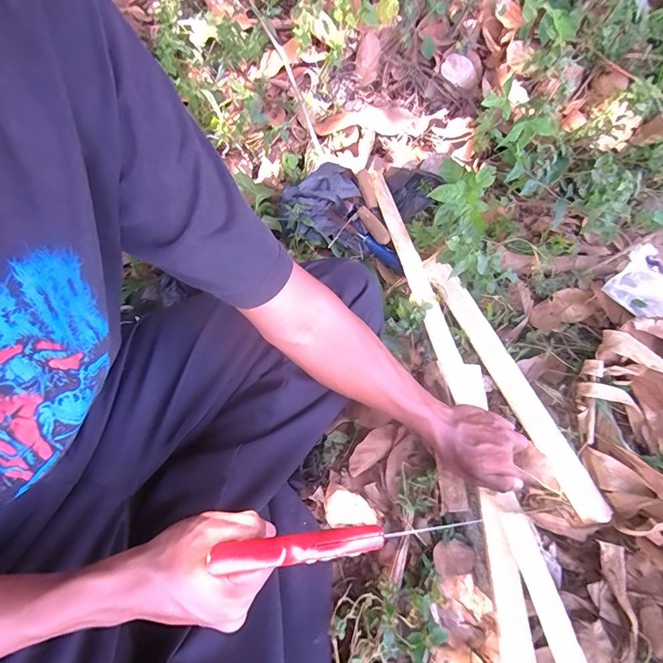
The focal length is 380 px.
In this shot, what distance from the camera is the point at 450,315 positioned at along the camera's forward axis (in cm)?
66.8

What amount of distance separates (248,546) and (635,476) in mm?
528

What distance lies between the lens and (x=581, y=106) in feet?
2.814

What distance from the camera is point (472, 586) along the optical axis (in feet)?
1.581

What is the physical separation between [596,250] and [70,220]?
2.830 ft

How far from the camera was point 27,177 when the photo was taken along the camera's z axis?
0.215 meters

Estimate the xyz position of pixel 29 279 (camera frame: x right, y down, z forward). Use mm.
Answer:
(-201, -34, 253)

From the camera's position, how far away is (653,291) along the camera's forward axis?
0.656 metres

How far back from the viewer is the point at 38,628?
0.246 m

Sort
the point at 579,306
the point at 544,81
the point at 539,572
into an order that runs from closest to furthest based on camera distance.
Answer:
the point at 539,572
the point at 579,306
the point at 544,81

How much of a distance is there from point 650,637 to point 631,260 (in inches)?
21.82

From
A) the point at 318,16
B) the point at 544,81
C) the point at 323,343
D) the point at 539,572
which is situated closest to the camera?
the point at 323,343

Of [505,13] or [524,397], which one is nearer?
[524,397]

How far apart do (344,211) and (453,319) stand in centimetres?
28.0

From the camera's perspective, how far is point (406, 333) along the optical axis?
0.612 metres

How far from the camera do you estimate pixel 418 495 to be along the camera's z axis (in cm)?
51.7

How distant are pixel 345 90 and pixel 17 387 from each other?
0.844 meters

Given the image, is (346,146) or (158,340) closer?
(158,340)

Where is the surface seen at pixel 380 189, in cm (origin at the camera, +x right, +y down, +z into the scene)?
(9.6, -27.9, 75.3)

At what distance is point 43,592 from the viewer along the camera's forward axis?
0.834 ft

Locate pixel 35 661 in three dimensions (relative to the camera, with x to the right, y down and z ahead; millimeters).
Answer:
(-219, 244, 282)

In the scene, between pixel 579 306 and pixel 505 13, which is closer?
pixel 579 306

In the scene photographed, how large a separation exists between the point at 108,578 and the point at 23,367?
164 mm
